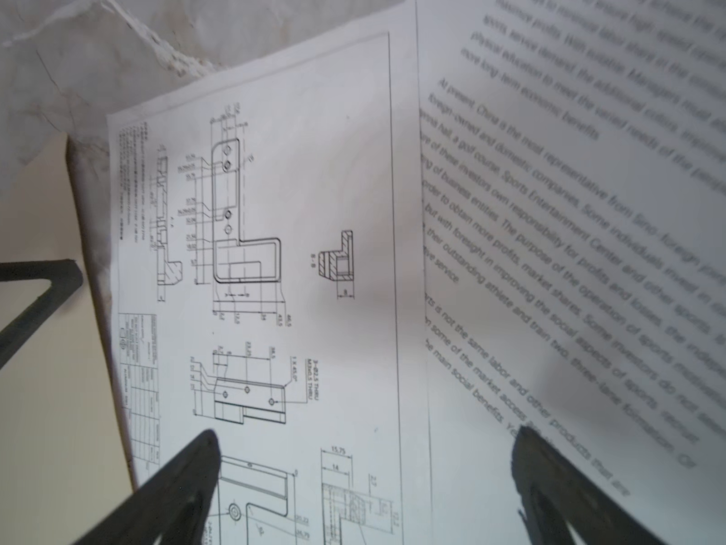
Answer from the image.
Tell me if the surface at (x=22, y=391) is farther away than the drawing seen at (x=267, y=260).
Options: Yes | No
Yes

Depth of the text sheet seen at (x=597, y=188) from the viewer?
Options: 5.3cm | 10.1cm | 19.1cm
10.1cm

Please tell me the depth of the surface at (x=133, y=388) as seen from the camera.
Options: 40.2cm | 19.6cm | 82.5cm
19.6cm

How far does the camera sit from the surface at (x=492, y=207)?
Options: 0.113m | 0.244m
0.113m

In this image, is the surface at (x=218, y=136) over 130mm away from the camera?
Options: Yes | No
Yes

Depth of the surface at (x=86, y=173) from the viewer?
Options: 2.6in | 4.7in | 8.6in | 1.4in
8.6in

